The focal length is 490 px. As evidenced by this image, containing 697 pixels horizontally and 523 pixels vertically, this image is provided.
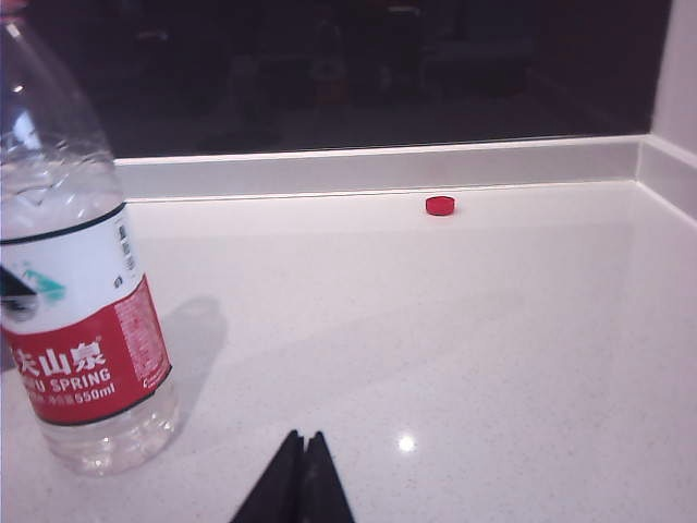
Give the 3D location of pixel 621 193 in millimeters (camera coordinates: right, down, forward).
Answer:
(315, -79, 589)

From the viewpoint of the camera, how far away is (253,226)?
55.9 cm

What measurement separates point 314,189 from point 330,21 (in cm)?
20.0

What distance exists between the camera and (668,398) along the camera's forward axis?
273 mm

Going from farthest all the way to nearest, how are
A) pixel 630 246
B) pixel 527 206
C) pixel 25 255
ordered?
1. pixel 527 206
2. pixel 630 246
3. pixel 25 255

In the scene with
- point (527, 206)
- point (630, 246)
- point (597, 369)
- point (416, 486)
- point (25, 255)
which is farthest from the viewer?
point (527, 206)

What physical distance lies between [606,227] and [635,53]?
9.61 inches

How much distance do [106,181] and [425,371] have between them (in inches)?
8.03

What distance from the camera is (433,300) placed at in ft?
1.266

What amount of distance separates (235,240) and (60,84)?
33.5cm

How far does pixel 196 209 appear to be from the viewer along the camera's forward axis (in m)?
0.625

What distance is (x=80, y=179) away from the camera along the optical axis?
198 mm

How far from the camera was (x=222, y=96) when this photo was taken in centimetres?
62.6

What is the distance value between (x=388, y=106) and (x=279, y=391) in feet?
1.431

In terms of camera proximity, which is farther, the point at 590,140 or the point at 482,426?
the point at 590,140

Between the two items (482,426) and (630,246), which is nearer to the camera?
(482,426)

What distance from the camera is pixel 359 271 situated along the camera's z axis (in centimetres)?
43.8

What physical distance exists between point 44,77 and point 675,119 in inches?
24.72

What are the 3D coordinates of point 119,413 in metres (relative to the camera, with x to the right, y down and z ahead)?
(-0.109, 0.071, 0.231)

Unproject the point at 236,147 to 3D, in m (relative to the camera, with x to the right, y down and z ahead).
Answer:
(-0.155, -0.148, 0.653)

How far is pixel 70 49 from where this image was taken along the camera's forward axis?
60.8 cm

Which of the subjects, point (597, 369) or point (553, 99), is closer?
point (597, 369)

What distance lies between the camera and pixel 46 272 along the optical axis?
0.195 meters
